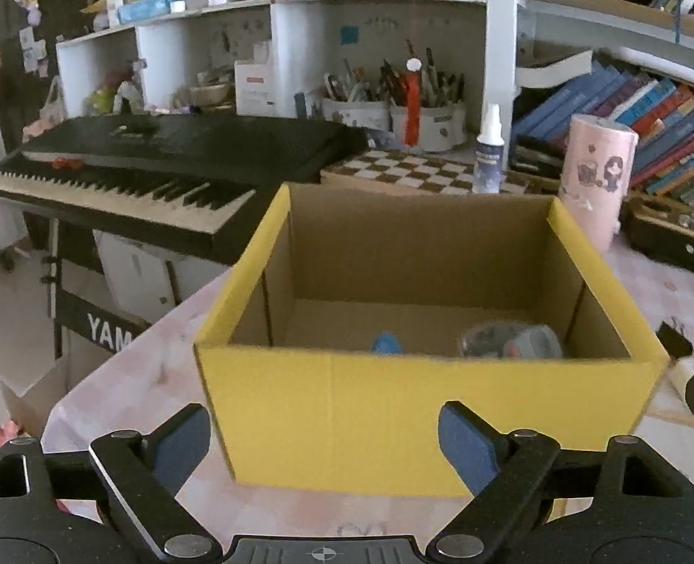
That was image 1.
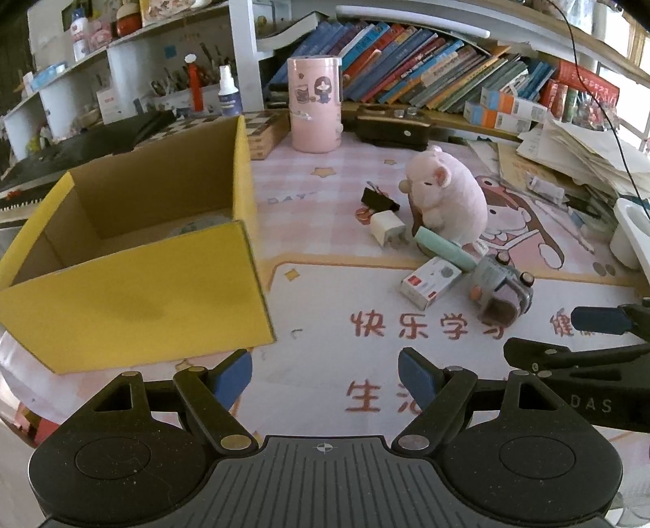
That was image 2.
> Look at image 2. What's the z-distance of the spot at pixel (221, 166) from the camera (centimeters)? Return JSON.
{"result_cm": 31.8}
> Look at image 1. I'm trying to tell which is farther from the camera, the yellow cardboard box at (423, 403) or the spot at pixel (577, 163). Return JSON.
{"result": "spot at pixel (577, 163)"}
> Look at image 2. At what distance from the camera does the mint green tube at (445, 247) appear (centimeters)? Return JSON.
{"result_cm": 26.7}
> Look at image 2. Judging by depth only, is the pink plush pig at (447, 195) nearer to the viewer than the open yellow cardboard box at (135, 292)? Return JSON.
{"result": false}
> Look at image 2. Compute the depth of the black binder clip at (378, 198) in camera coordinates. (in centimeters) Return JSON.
{"result_cm": 34.2}
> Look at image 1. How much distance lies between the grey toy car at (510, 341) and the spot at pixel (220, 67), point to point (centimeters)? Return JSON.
{"result_cm": 106.5}
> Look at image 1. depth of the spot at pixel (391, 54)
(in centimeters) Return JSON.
{"result_cm": 90.4}
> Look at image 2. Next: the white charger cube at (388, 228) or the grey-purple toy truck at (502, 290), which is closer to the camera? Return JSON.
{"result": "grey-purple toy truck"}
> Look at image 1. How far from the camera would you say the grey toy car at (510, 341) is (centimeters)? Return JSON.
{"result_cm": 30.7}
